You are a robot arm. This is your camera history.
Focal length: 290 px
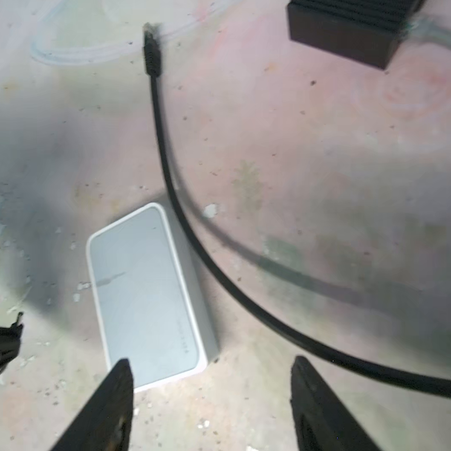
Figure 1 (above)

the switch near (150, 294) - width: 7 centimetres
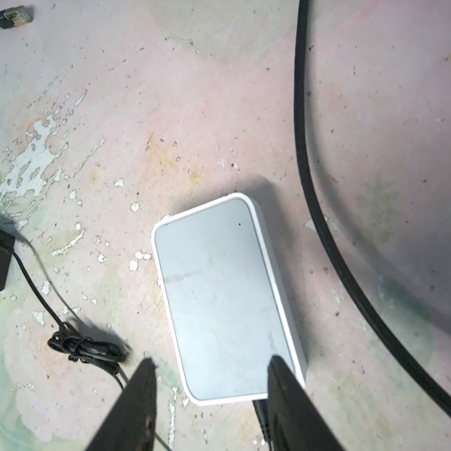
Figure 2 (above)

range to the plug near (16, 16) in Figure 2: 28 centimetres
